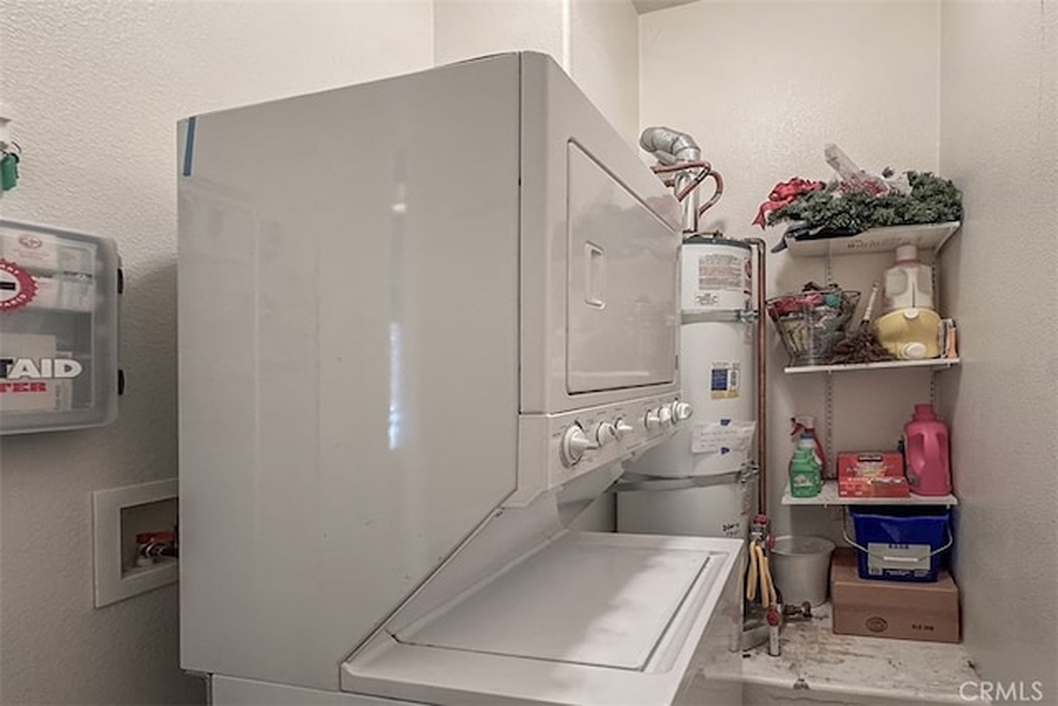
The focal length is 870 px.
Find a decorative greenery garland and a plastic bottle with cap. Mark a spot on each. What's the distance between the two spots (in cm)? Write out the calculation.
Decorative greenery garland: pixel (873, 207), depth ≈ 244.1 cm
Plastic bottle with cap: pixel (910, 310), depth ≈ 248.7 cm
Difference in the image plane ≈ 30.9 cm
Depth difference = 248.7 - 244.1 = 4.6 cm
Distance = sqrt(difference in the image plane^2 + depth difference^2) = sqrt(30.9^2 + 4.6^2) = 31.2 cm
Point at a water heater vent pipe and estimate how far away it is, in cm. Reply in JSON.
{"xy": [681, 171], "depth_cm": 255.0}
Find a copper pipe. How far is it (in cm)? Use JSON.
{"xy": [761, 374], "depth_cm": 267.5}
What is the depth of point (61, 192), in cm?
140.5
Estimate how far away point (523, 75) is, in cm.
127.2
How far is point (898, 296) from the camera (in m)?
2.57
